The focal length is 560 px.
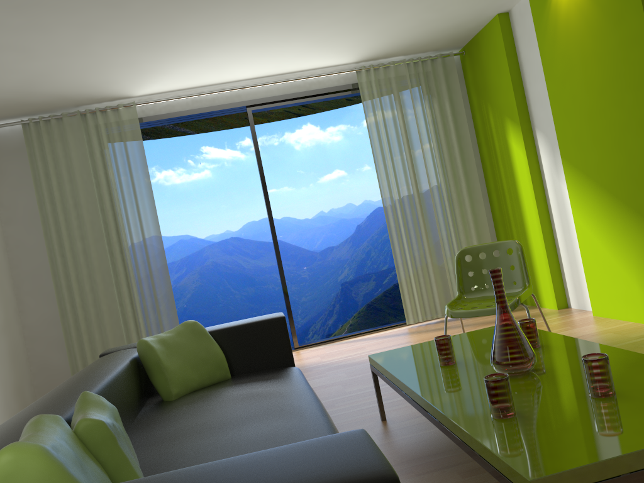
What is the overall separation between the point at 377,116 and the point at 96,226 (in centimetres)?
285

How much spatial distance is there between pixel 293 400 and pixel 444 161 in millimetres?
3856

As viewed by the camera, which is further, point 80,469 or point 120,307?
point 120,307

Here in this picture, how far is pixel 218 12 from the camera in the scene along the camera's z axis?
376 centimetres

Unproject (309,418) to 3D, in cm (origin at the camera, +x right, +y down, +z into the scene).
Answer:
(-5, 64, 202)

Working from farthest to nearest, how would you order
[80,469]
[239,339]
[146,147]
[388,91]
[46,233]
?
[146,147] > [388,91] > [46,233] > [239,339] > [80,469]

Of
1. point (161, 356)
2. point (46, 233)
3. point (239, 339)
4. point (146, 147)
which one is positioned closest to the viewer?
point (161, 356)

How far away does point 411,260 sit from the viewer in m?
5.45

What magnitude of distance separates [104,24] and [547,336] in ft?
10.6

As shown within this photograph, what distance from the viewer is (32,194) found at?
5134 mm

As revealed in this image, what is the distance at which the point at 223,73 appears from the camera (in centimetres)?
498

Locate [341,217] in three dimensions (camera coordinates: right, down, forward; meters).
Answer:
(0.40, -0.49, 11.69)

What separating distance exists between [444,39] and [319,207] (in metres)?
6.64

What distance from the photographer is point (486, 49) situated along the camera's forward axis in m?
5.18

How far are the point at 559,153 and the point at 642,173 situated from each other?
3.45ft

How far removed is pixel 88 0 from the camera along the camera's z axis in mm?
3272

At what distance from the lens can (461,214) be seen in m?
5.55

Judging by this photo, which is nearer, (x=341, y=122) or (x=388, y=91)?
(x=388, y=91)

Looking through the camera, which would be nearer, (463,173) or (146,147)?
(463,173)

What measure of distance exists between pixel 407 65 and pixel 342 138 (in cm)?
612

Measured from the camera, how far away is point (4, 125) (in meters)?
4.99

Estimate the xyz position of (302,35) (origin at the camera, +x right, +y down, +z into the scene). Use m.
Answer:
(-0.16, -1.65, 4.46)

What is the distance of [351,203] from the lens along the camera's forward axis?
11659 mm
